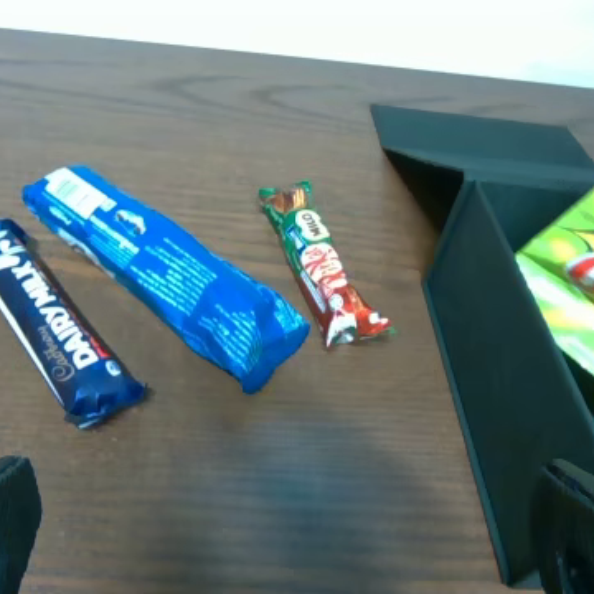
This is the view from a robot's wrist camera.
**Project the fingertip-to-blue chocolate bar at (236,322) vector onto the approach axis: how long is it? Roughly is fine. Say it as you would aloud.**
One hundred fifty-four millimetres

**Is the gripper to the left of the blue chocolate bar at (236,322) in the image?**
No

